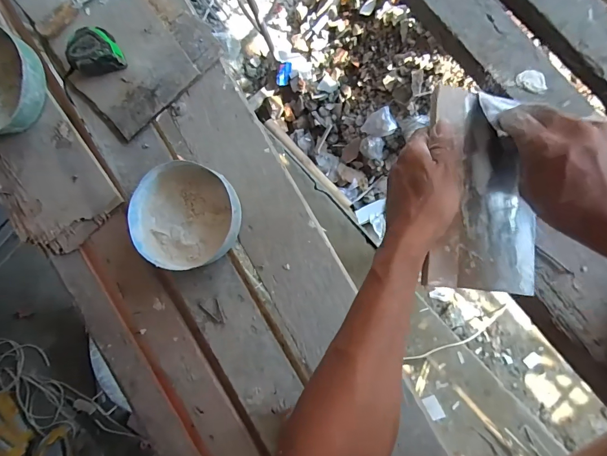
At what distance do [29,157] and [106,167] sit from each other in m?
0.147

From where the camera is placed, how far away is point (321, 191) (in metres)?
2.458

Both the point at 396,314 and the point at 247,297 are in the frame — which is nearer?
the point at 396,314

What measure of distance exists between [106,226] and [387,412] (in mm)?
536

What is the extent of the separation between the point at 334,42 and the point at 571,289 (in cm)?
229.6

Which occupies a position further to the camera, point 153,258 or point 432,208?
point 153,258

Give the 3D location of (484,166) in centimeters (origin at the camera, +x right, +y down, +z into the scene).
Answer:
(18.1, -6.2, 35.5)

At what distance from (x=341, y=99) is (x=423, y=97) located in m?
0.583

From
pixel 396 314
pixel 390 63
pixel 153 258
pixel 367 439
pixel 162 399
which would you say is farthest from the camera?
pixel 390 63

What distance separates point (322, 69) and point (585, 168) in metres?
2.399

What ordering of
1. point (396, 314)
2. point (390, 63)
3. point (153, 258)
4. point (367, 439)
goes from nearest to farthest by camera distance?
point (367, 439) → point (396, 314) → point (153, 258) → point (390, 63)

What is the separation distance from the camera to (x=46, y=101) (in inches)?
23.48

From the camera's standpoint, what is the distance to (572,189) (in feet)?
0.869

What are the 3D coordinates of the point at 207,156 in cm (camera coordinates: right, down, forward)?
(-15.4, -11.4, 56.7)

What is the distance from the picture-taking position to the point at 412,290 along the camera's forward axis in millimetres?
300

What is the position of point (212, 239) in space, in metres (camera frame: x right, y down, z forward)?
(-0.143, 0.018, 0.557)

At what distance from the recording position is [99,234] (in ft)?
1.981

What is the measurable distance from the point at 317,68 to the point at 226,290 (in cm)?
223.0

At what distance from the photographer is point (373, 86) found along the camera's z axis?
223.6cm

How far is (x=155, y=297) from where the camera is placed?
1.917ft

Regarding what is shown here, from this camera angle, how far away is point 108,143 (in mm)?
606

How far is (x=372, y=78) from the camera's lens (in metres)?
2.229
